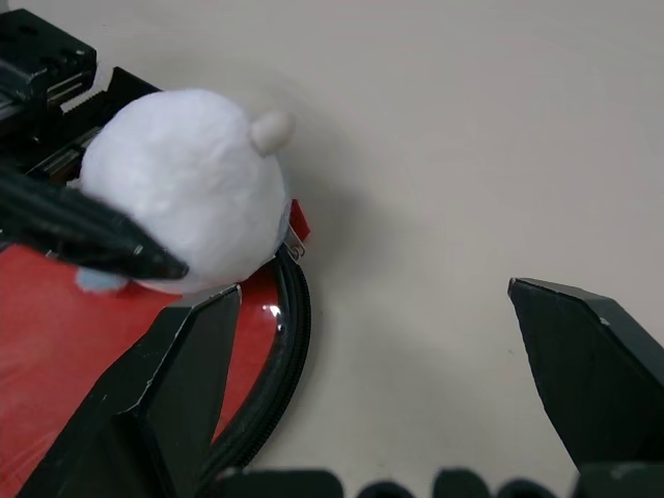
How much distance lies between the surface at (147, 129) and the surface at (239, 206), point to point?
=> 4.1 centimetres
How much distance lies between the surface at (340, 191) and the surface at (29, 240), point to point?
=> 14.7 centimetres
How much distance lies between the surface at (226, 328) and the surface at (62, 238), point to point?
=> 7.8 centimetres
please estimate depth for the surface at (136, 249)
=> 13.8 centimetres
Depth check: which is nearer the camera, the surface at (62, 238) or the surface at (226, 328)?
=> the surface at (226, 328)
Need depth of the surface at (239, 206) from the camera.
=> 15.2 centimetres
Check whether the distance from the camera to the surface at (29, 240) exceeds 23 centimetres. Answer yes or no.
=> no
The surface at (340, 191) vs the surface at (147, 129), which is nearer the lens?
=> the surface at (147, 129)
